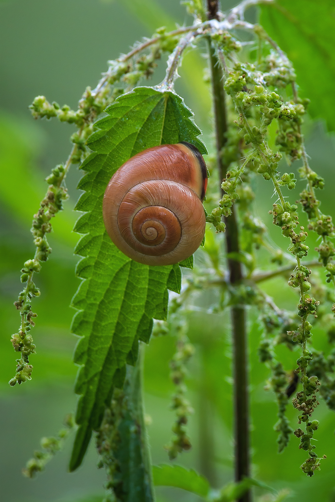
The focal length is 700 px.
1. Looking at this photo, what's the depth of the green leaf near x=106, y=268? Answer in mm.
117 millimeters
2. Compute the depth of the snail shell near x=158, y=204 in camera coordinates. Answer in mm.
112 millimeters
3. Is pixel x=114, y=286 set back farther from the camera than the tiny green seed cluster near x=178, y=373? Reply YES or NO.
NO
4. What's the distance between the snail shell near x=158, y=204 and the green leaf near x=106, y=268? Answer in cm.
1.4 centimeters
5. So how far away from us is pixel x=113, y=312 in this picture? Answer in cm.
11.8 centimeters
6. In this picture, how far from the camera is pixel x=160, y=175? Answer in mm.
112 millimeters
